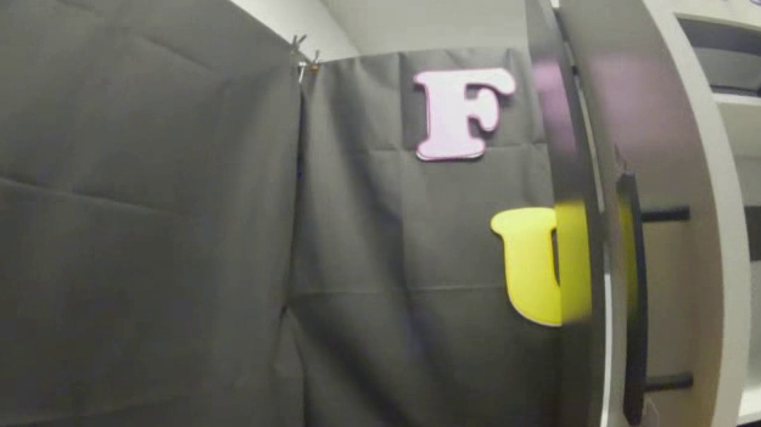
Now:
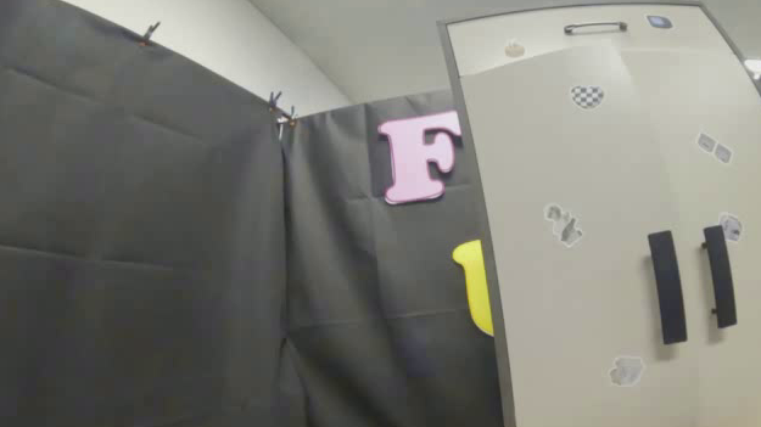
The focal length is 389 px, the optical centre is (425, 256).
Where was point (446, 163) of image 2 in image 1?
[489, 121]
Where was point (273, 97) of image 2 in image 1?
[296, 39]
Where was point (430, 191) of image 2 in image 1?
[469, 150]
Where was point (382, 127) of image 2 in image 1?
[419, 77]
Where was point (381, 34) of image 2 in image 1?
out of view
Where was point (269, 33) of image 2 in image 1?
out of view
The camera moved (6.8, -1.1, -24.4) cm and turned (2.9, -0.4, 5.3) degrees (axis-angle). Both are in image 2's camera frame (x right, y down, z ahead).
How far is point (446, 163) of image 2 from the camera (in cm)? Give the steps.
In image 1: (489, 121)
Lens distortion: too large to triangulate
Estimated depth ≈ 123.3 cm
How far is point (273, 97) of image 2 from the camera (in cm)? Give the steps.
In image 1: (296, 39)
Lens distortion: too large to triangulate
Estimated depth ≈ 137.4 cm
